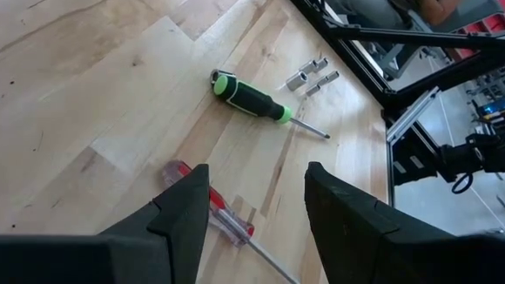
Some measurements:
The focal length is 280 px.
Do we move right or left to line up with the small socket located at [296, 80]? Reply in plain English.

Horizontally, the small socket located at [296, 80] is offset from the gripper to the right.

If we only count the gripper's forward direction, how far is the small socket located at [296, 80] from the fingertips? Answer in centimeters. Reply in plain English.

Moving straight along its axis, the tool tip reaches the level of the small socket located at [296, 80] after 32.3cm.

